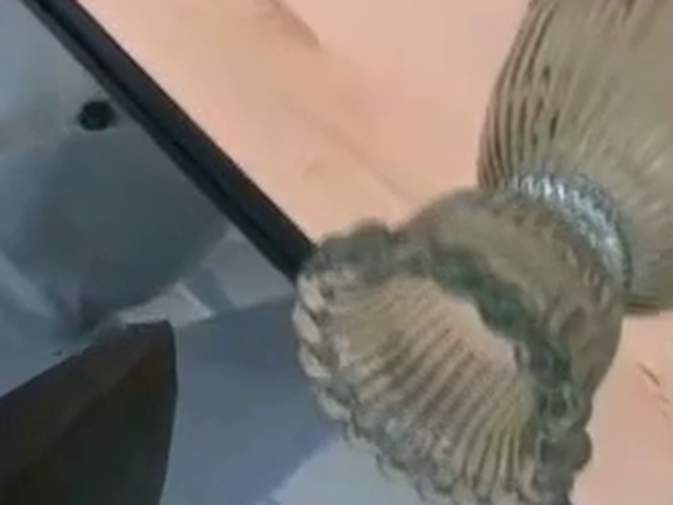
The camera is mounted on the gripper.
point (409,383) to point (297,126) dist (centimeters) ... 14.0
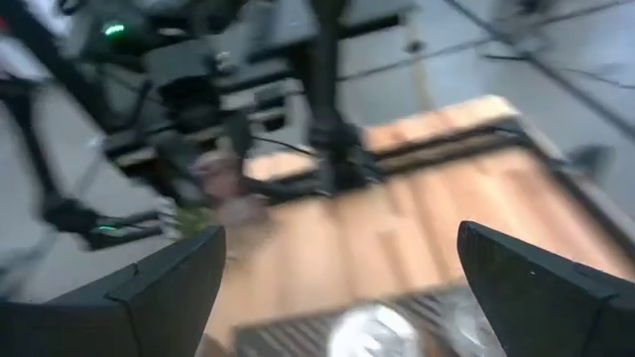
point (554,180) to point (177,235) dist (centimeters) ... 70.0
